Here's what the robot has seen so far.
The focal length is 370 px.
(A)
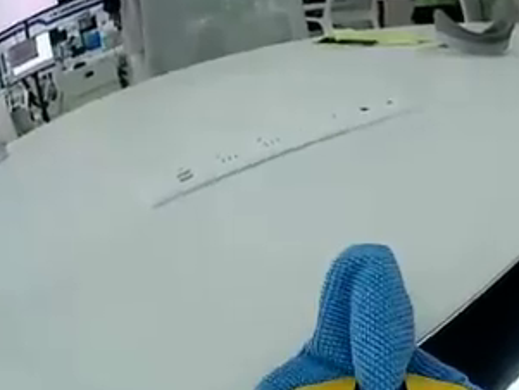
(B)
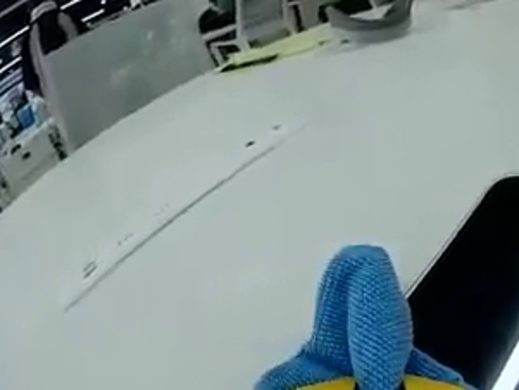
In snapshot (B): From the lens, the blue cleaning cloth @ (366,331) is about 11 cm away.
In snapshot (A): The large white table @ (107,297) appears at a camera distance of 20 cm.
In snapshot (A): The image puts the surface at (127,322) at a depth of 18 cm.
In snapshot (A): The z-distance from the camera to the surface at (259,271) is 20 cm.
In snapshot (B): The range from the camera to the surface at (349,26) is 62 cm.
